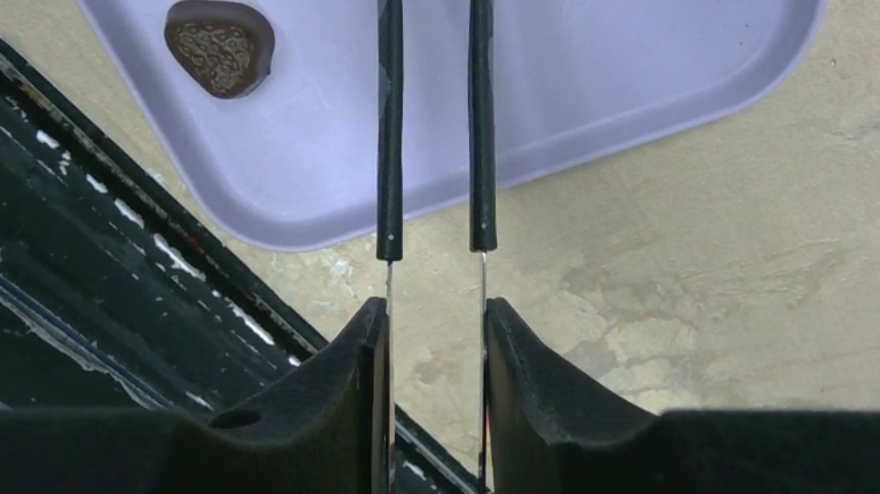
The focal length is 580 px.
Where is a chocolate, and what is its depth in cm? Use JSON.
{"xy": [220, 40], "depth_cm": 17.4}
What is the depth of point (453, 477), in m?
0.300
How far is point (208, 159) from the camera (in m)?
0.205
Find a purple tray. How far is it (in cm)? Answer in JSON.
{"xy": [658, 15], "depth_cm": 19.1}
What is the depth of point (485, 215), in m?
0.131
